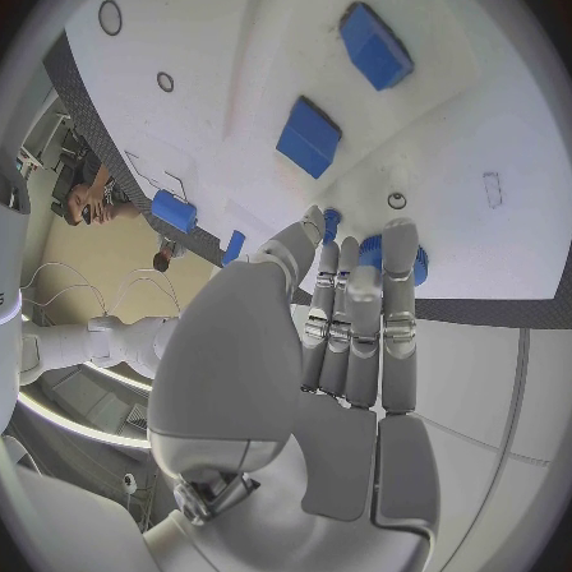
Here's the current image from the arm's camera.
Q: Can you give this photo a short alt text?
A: A grey robotic hand reaches over a white table with blue objects on it, seen through a wide-angle wrist camera.
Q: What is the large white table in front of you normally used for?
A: It is normally used as a flat surface for putting things on and working with them.
Q: From this vantage point, how far off is the gear at 372,253? A rough figure will do.
A: 12 centimetres
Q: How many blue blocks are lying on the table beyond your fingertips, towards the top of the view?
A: Two blue blocks.
